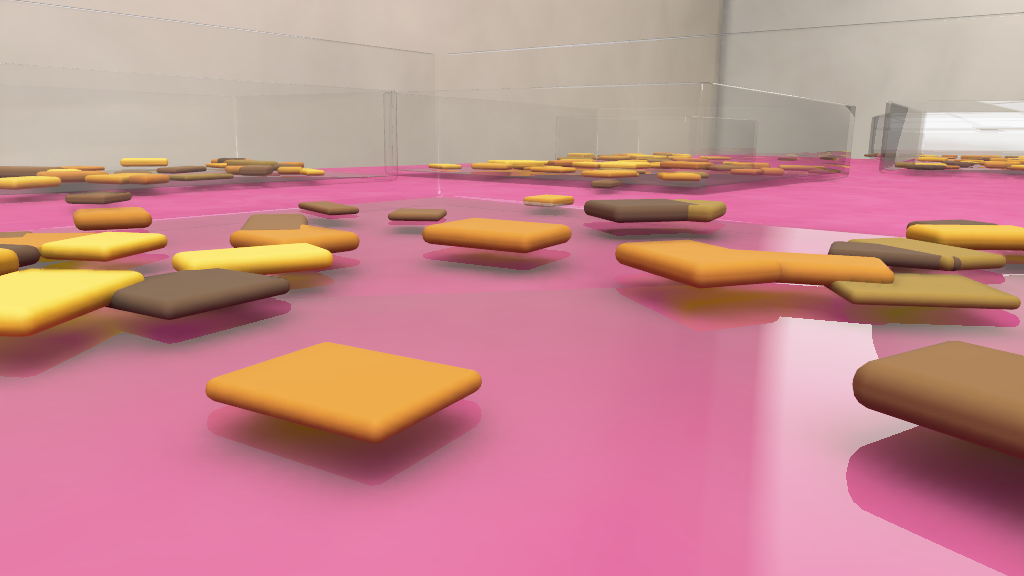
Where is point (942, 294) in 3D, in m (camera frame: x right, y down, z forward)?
(0.100, 0.002, 0.175)

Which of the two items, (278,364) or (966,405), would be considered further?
(278,364)

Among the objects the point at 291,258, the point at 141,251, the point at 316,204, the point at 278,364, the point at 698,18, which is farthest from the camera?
the point at 698,18

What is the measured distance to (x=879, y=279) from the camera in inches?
7.35

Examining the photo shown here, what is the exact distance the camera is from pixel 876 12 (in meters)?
2.68

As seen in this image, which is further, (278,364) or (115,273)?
(115,273)

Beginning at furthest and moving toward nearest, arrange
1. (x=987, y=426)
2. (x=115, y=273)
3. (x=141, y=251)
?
(x=141, y=251)
(x=115, y=273)
(x=987, y=426)

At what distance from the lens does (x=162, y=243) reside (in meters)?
0.24

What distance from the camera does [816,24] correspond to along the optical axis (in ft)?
9.21

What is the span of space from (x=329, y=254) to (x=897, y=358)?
146 millimetres

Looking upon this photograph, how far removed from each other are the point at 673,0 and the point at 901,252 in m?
2.69

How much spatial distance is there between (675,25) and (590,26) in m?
0.57

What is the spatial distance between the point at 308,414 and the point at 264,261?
10.7 cm

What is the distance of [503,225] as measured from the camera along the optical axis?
25.4cm

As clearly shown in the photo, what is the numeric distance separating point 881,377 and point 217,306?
12.8 cm

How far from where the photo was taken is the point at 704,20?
2896 millimetres

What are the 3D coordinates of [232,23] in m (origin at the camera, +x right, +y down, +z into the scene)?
(-0.512, -0.485, 1.379)

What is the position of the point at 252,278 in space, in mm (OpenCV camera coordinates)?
(-61, -2, 176)

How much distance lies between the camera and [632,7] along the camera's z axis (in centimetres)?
246.9

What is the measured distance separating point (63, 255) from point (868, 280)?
22.0 centimetres

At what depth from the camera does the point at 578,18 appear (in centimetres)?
223.7

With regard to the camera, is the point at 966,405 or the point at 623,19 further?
the point at 623,19

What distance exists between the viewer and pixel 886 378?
10.0 cm
